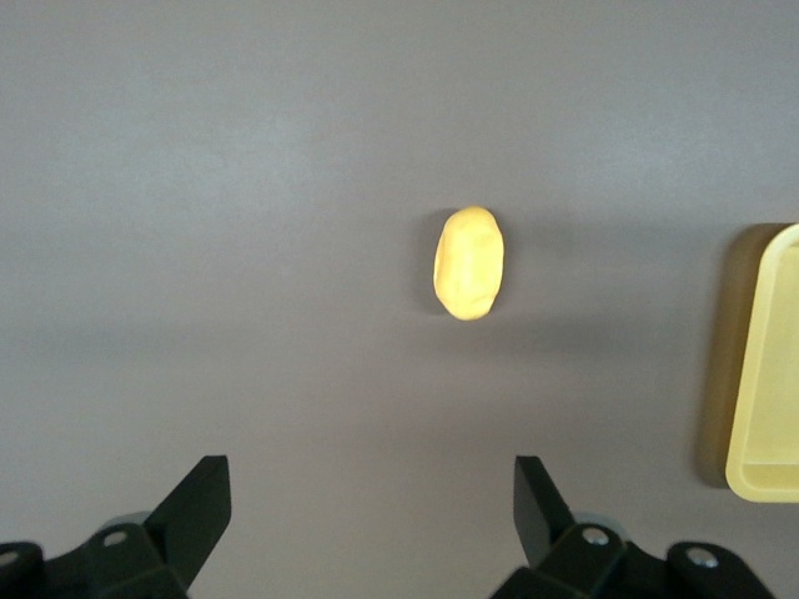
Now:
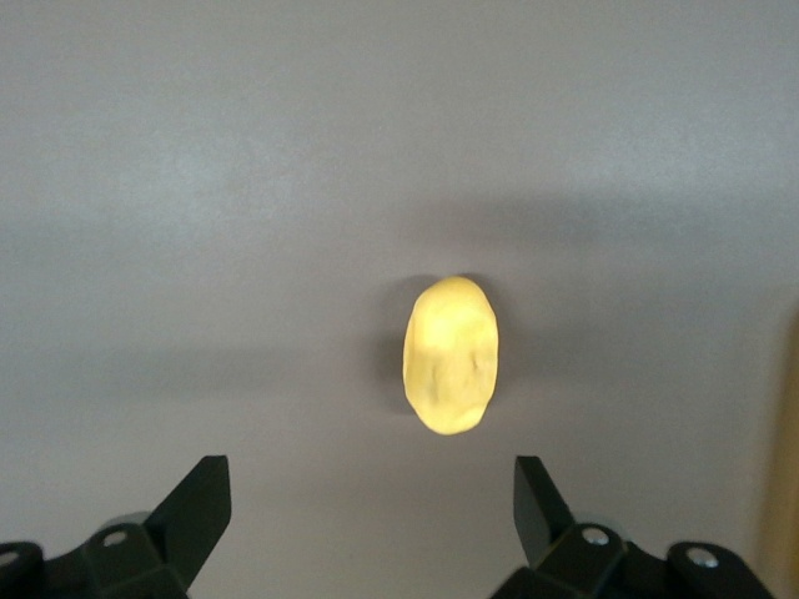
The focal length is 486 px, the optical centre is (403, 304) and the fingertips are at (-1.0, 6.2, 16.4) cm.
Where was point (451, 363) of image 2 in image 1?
[470, 263]
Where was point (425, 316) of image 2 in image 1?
[452, 230]
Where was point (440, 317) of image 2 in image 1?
[463, 231]
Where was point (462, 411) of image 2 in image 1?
[477, 299]
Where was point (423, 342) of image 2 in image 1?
[451, 248]
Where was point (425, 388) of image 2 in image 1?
[450, 282]
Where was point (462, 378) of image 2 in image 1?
[477, 275]
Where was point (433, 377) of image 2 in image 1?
[457, 273]
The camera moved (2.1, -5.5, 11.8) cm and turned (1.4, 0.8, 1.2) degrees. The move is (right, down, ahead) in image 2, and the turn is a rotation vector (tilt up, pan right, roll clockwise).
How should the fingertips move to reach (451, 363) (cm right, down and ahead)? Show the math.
Match in image 1: (470, 263)
Lens distortion: small
Without the rotation = (470, 263) rotated by (-1.4, -0.8, -1.2) degrees = (462, 274)
Shift in y = 274 − 363 = -89 px
Pixels from centre = 274 − 304 = -30 px
Depth = (focal length × move down − pixels from centre × move ahead) / shift = (486 × (-5.5) − (-30) × 11.8) / (-89) = (-2673 − (-354)) / (-89) = -2319 / (-89) = 26.1 cm
Right of the camera = (x − centre x) × depth / focal length = (451 − 403) × 26.1 / 486 = 2.6 cm
Down from the camera = (y − centre y) × depth / focal length = (363 − 304) × 26.1 / 486 = 3.2 cm
From the fingertips = (right, down, depth) − fingertips = (2.6, 3.2, 26.1) − (-1.0, 6.2, 16.4) = (3.6, -3.0, 9.7) cm
Between the fingers? no
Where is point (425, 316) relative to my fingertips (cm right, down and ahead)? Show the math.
Match in image 1: (452, 230)
Lens distortion: small
Without the rotation = (452, 230) rotated by (-1.4, -0.8, -1.2) degrees = (444, 241)
Shift in y = 241 − 316 = -75 px
Pixels from centre = 241 − 304 = -63 px
Depth = (focal length × move down − pixels from centre × move ahead) / shift = (486 × (-5.5) − (-63) × 11.8) / (-75) = (-2673 − (-743.4)) / (-75) = -1929.6 / (-75) = 25.7 cm
Right of the camera = (x − centre x) × depth / focal length = (425 − 403) × 25.7 / 486 = 1.2 cm
Down from the camera = (y − centre y) × depth / focal length = (316 − 304) × 25.7 / 486 = 0.6 cm
From the fingertips = (right, down, depth) − fingertips = (1.2, 0.6, 25.7) − (-1.0, 6.2, 16.4) = (2.2, -5.6, 9.3) cm
Between the fingers? no
